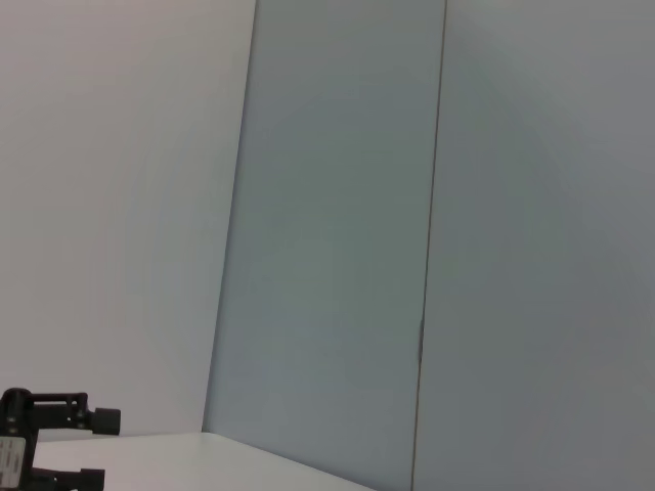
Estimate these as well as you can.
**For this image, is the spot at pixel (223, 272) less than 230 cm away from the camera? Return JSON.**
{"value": true}

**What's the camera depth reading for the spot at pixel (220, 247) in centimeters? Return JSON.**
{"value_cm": 101}

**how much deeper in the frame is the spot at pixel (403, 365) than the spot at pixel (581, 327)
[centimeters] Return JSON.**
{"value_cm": 14}

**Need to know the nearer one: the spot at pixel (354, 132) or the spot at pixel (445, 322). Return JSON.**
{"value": "spot at pixel (445, 322)"}

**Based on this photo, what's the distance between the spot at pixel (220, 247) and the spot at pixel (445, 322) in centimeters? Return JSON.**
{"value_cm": 45}

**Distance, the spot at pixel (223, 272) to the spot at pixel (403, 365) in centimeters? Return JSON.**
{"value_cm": 41}

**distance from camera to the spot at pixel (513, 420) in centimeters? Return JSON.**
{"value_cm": 61}

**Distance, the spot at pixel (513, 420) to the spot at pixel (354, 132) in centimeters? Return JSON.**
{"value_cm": 43}

